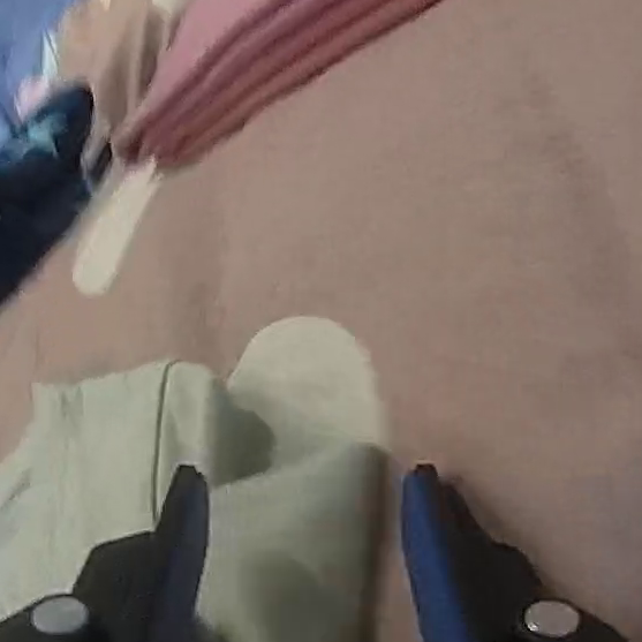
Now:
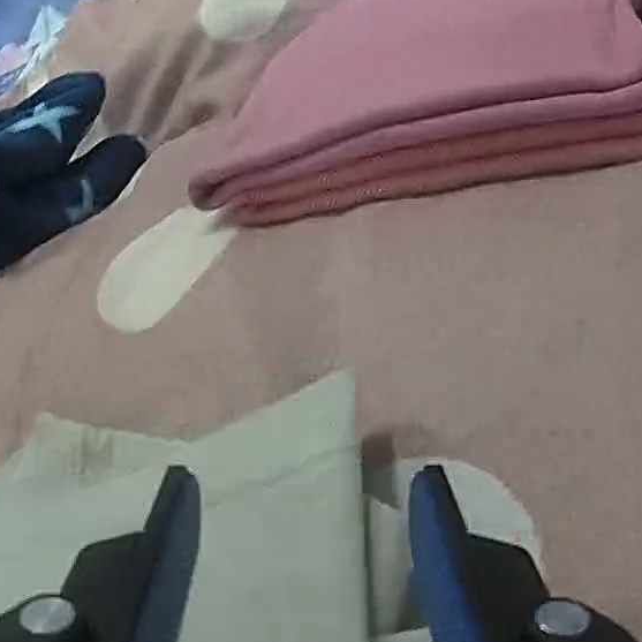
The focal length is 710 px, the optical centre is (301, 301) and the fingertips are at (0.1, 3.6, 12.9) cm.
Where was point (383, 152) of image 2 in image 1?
[253, 60]
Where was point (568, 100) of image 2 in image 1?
out of view
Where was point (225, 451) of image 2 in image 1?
[148, 375]
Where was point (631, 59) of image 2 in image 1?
out of view
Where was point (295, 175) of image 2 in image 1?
[190, 109]
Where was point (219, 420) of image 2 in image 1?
[145, 344]
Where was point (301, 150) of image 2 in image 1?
[187, 85]
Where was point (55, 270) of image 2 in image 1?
[55, 262]
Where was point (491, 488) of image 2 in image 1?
[337, 341]
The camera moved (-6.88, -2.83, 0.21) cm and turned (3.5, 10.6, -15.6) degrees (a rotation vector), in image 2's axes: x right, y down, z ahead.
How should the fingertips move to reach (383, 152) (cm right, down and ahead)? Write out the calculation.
Same point in image 1: (253, 60)
Lens distortion: small
Without the rotation = (253, 60) rotated by (-3.5, -10.6, 15.6) degrees = (184, 81)
Parallax in x = 184 - 383 = -199 px
Pixels from centre = 184 - 301 = -117 px
Depth = (focal length * move right - pixels from centre * move ahead) / parallax = (710 * (-6.88) - (-117) * 0.21) / (-199) = (-4884.8 - (-24.57)) / (-199) = -4860.23 / (-199) = 24.4 cm
Right of the camera = (x - centre x) * depth / focal length = (383 - 301) * 24.4 / 710 = 2.8 cm
Down from the camera = (y - centre y) * depth / focal length = (152 - 301) * 24.4 / 710 = -5.1 cm
From the fingertips = (right, down, depth) - fingertips = (2.8, -5.1, 24.4) - (0.1, 3.6, 12.9) = (2.7, -8.7, 11.5) cm
Between the fingers? no
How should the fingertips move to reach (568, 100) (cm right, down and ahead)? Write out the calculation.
Same point in image 1: out of view, so can't triangulate
Estimated depth ~ 20.9 cm
Right of the camera ~ 8.5 cm
Down from the camera ~ -6.4 cm
From the fingertips = (right, down, depth) - fingertips = (8.5, -6.4, 20.9) - (0.1, 3.6, 12.9) = (8.4, -10.0, 8.0) cm
Between the fingers? no
